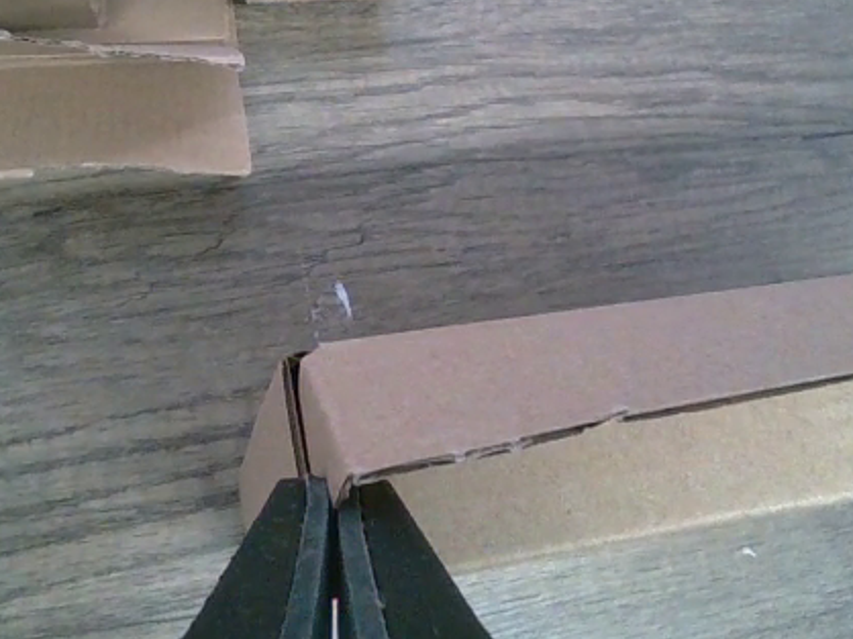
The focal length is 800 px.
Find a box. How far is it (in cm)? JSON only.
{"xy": [594, 425], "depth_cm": 9.6}
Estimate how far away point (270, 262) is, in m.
0.25
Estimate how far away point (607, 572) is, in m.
0.23
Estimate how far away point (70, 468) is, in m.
0.22
